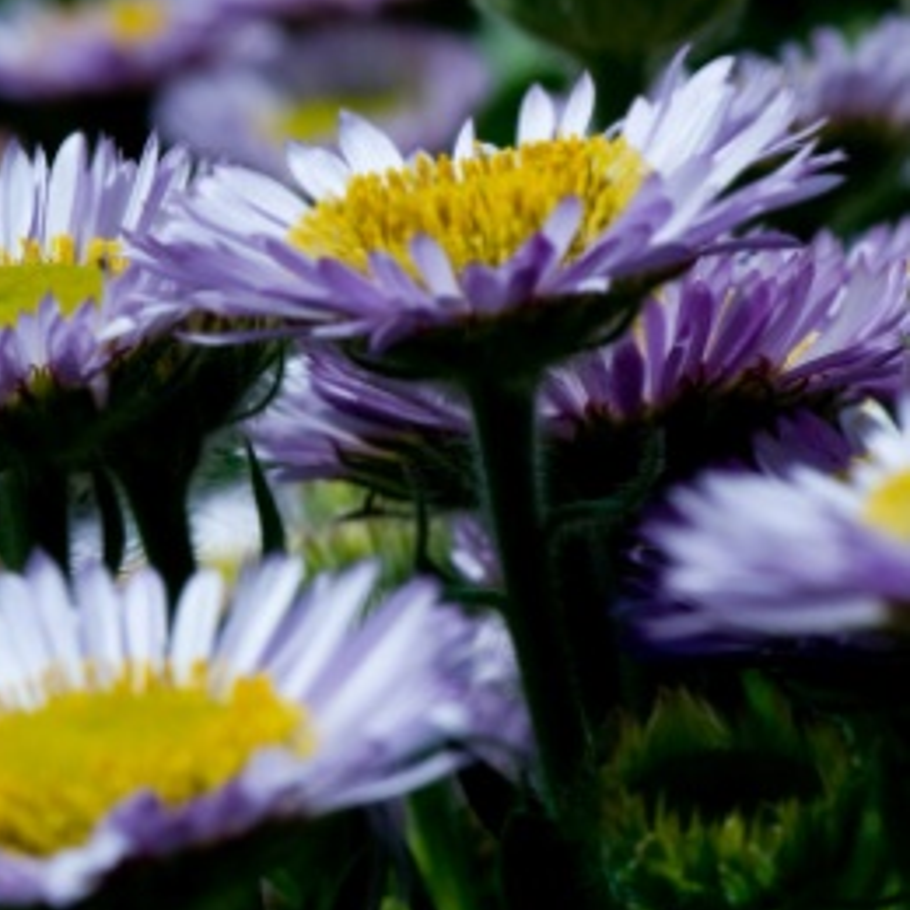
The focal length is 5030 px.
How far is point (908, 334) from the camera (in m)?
0.28
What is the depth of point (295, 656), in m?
0.24
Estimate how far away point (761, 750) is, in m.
0.26
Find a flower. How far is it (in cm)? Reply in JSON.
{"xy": [89, 729], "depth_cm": 24.1}
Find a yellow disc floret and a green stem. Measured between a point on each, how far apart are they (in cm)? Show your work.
Yellow disc floret: at (82, 757), depth ~ 23.8 cm
Green stem: at (530, 575), depth ~ 26.4 cm
Gap across the image ~ 2.5 cm
Depth gap = 26.4 - 23.8 = 2.6 cm
Total distance = sqrt(gap across the image**2 + depth gap**2) = sqrt(2.5**2 + 2.6**2) = 3.6 cm
